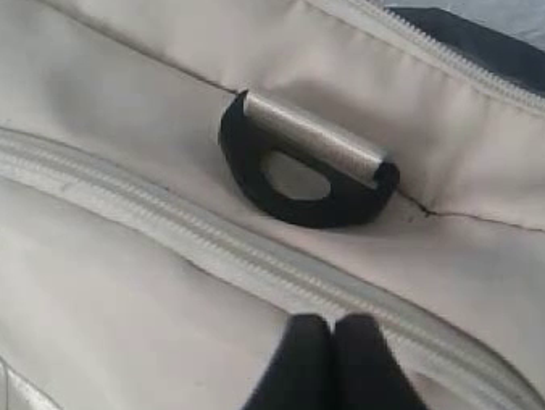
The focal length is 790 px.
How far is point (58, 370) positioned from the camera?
0.31m

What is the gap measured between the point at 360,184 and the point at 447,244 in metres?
0.03

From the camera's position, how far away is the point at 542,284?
18.1 centimetres

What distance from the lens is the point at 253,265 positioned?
18.0cm

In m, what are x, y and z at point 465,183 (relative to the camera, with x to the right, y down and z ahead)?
(0.051, -0.006, 0.206)

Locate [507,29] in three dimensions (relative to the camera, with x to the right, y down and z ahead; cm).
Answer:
(12.0, -9.0, 39.8)

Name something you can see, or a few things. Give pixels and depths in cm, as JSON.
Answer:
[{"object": "black strap clip", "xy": [303, 157], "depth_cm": 20.1}]

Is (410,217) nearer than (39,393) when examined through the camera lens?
Yes

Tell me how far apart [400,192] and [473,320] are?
0.04m

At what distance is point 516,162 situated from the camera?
0.670 ft

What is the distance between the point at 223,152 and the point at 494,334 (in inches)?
3.11

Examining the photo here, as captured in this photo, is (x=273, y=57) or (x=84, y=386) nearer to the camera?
(x=273, y=57)

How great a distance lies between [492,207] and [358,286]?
0.04 metres

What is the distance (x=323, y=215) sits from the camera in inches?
7.54

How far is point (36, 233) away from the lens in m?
0.20

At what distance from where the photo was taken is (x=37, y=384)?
0.32 metres

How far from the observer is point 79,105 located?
199 mm
